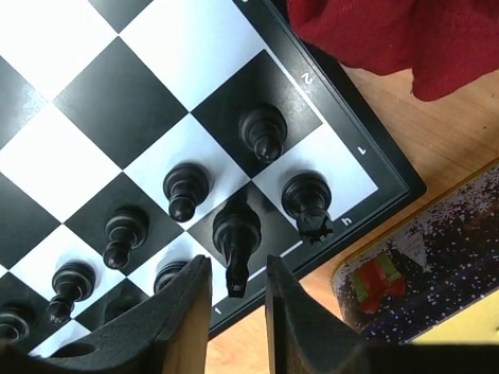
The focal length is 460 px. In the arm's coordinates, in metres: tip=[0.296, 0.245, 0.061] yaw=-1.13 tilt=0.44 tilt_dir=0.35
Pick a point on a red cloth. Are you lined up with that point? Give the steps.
Red cloth: pixel (430, 13)
Spot straight below the gripper: (238, 265)
Error right in the image ≈ 0.055 m
Error up in the image ≈ 0.076 m
Image right, in the arm's axes = (cos(yaw), sin(yaw)) = (cos(-1.13), sin(-1.13)) = (0.427, -0.904)
Image up, in the arm's axes = (-sin(yaw), cos(yaw)) = (0.904, 0.427)
Move = error right × image right + error up × image up = 0.055 × (0.427, -0.904) + 0.076 × (0.904, 0.427) = (0.092, -0.017) m
Target = tip + move = (0.296, 0.245) + (0.092, -0.017) = (0.388, 0.228) m
Distance to move = √(0.092² + (-0.017)²) = 0.094 m
Lined up (within 0.02 m)? 0.094 ≥ 0.02, so no
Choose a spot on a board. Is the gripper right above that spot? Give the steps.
Board: pixel (31, 76)
Spot straight below the gripper: (238, 265)
Error right in the image ≈ -0.063 m
Error up in the image ≈ 0.058 m
Image right, in the arm's axes = (cos(yaw), sin(yaw)) = (cos(-1.13), sin(-1.13)) = (0.427, -0.904)
Image up, in the arm's axes = (-sin(yaw), cos(yaw)) = (0.904, 0.427)
Move = error right × image right + error up × image up = -0.063 × (0.427, -0.904) + 0.058 × (0.904, 0.427) = (0.026, 0.082) m
Target = tip + move = (0.296, 0.245) + (0.026, 0.082) = (0.322, 0.327) m
Distance to move = √(0.026² + 0.082²) = 0.086 m
Lined up (within 0.02 m)? 0.086 ≥ 0.02, so no
